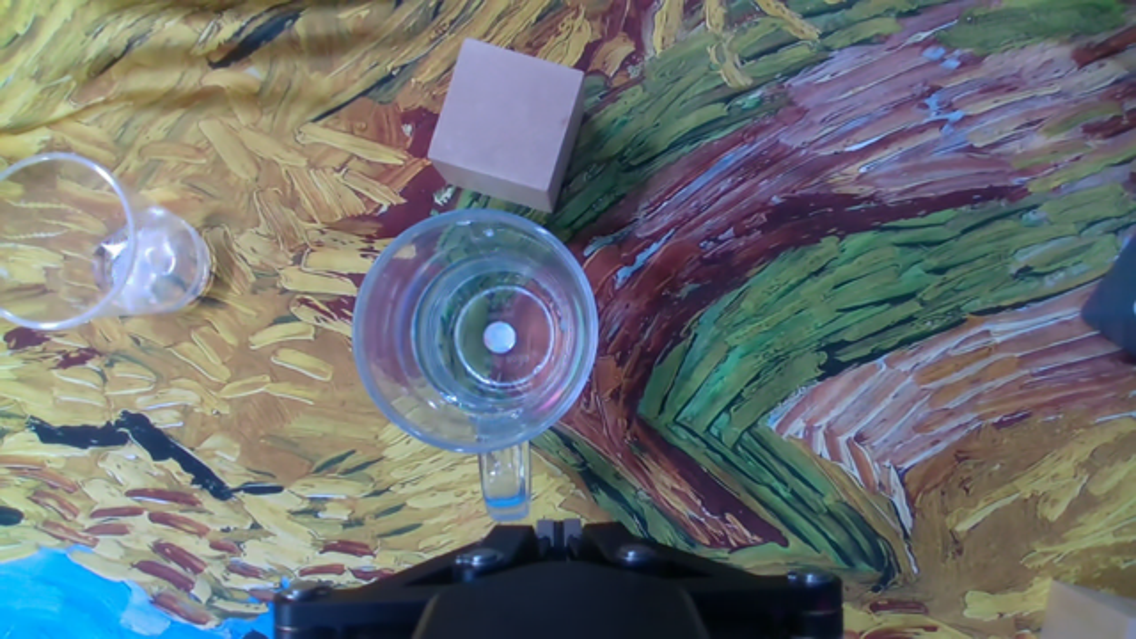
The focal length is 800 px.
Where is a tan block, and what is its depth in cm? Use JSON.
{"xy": [506, 130], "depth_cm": 37.0}
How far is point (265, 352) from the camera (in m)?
0.43
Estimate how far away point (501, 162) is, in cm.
36.9
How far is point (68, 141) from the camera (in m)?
0.43
